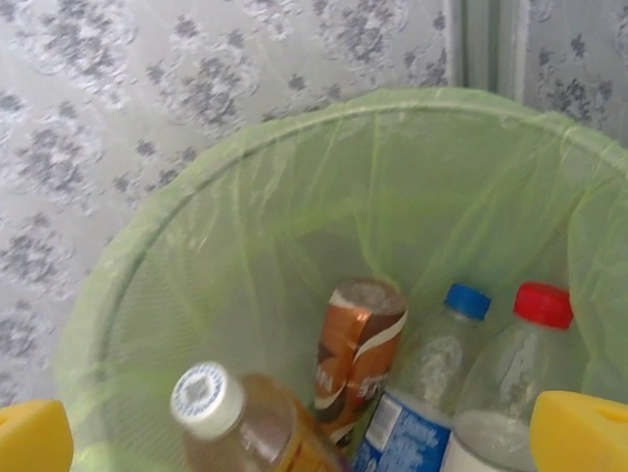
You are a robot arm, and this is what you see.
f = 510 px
The camera's distance to the bin near (267, 152) comes out to 30.5 cm.
The actual distance between the amber bottle near (254, 435) and the bin near (267, 152) is close to 15.9 cm.
The distance between the lens and the amber bottle near (254, 435) is 24.6 cm.
In terms of distance to the camera, between the surface at (10, 335) and the surface at (454, 168) the larger belongs to the surface at (10, 335).
The distance from the camera to the surface at (462, 462) is 30.6 cm.
In camera coordinates, the surface at (329, 258) has a depth of 37.1 cm.
The camera depth at the surface at (301, 79) is 35.6 cm.
The distance from the camera to the surface at (588, 284) is 24.9 cm.
